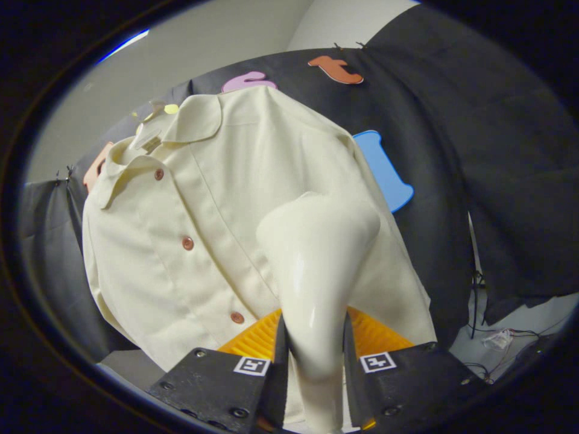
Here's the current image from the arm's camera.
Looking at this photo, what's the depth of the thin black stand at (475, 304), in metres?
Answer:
I'd say 0.479 m.
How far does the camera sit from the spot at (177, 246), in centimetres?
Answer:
17.3 cm or so.
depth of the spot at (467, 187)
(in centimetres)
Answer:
The depth is 43.5 cm.
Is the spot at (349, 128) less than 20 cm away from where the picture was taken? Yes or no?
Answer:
no
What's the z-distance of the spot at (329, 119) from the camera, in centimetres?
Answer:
About 48.6 cm from the camera.
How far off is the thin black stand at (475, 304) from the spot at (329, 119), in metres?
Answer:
Roughly 1.021 m in a straight line.
